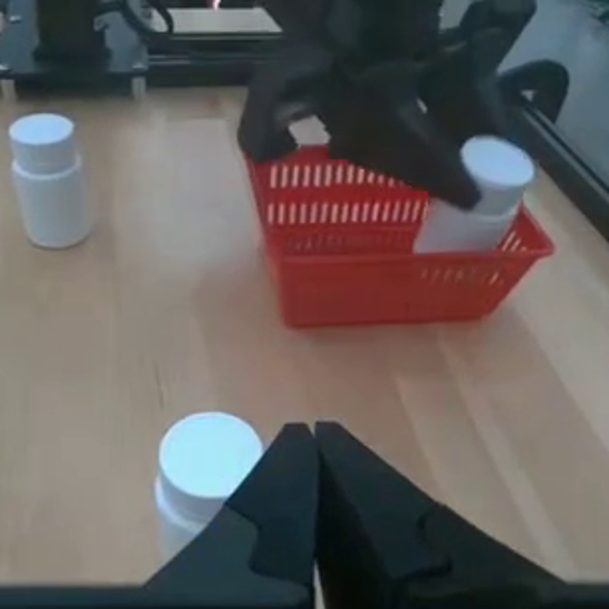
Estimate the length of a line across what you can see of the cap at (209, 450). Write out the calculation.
Actual span ~ 3.8 cm
Edge pixels: (168, 500), (237, 418)
Span in pixels = sqrt((237 - 168)**2 + (500 - 418)**2) = 107 px
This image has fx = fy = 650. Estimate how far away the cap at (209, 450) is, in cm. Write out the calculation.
Distance = focal length * actual span / span in pixels = 650 * 3.8 / 107 = 23.1 cm
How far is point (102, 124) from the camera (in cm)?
53.0
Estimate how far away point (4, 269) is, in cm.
39.3
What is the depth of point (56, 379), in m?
0.336
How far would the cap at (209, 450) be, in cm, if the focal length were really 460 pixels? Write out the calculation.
Distance = focal length * actual span / span in pixels = 460 * 3.8 / 107 = 16.3 cm
